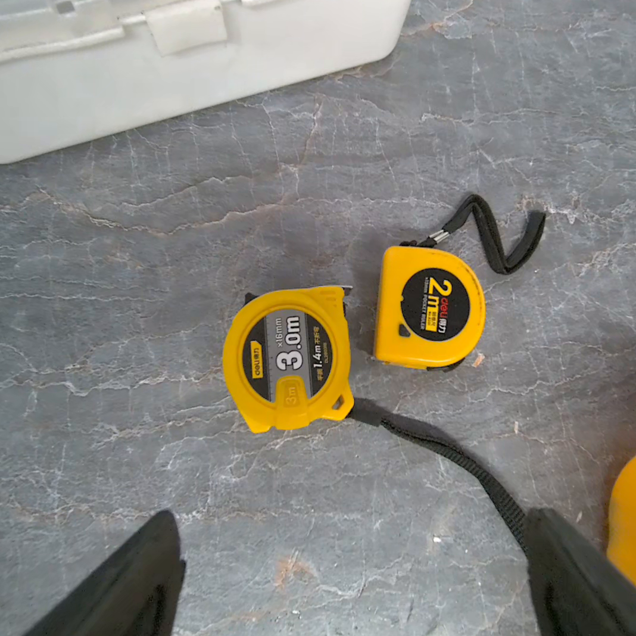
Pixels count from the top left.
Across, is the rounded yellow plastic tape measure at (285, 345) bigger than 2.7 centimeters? yes
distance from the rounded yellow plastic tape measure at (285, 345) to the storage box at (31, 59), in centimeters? 14.8 centimeters
